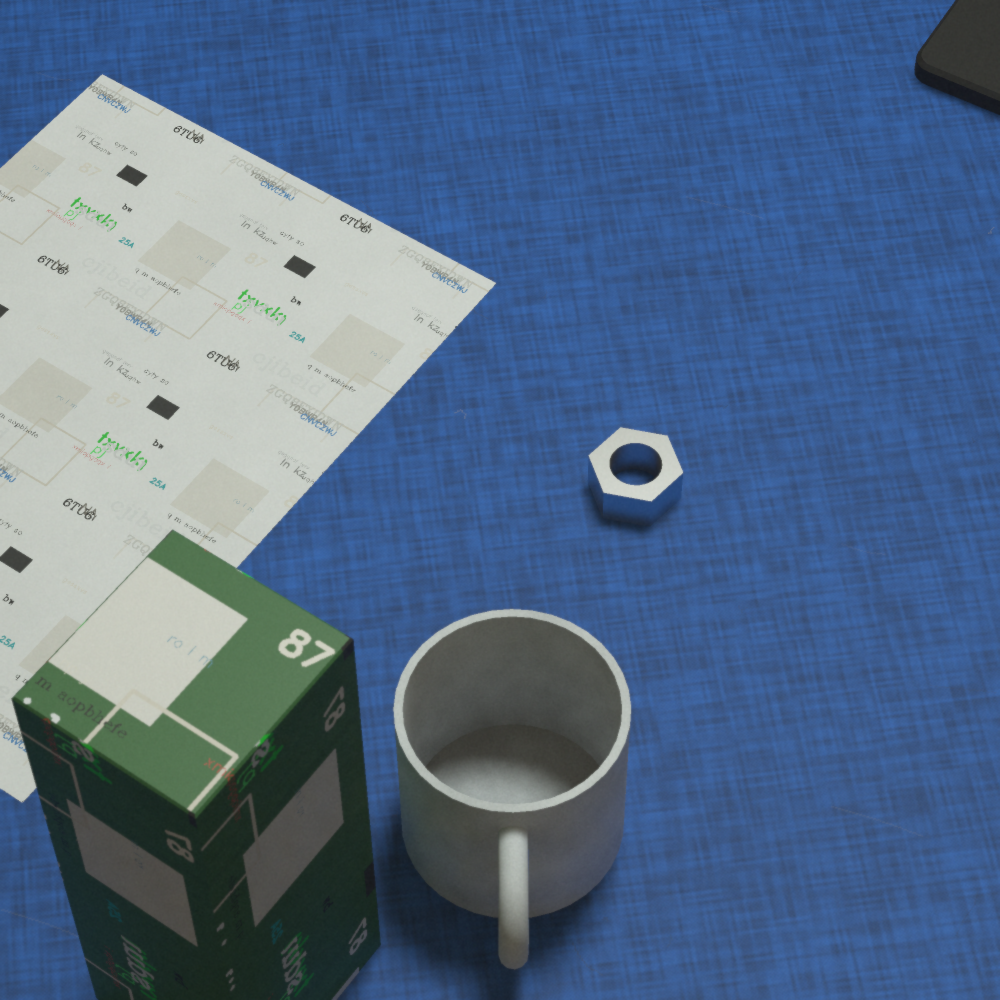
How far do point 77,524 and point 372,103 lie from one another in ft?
0.813

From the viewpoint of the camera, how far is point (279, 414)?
1.090 metres

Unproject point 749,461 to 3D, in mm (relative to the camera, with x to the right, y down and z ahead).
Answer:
(98, -15, 1075)

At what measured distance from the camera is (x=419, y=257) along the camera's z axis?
1138 mm

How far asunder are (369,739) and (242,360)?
186 mm

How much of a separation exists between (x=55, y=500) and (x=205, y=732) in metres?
0.310

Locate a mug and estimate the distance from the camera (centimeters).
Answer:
[512, 744], 99.6 centimeters

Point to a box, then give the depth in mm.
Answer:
(206, 788), 766 mm

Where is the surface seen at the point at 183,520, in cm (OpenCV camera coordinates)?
(-12.2, 0.8, 106.0)

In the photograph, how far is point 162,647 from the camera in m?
0.793

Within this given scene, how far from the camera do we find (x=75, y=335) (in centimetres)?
111.4

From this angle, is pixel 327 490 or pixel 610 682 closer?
pixel 610 682

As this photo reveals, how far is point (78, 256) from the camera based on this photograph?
1.139m

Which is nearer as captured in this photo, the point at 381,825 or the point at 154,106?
the point at 381,825

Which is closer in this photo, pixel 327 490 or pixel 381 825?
pixel 381 825

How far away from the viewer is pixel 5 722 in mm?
1007

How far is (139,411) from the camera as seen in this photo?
3.580 ft

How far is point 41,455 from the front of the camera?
1079mm

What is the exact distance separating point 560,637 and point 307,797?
0.151 meters
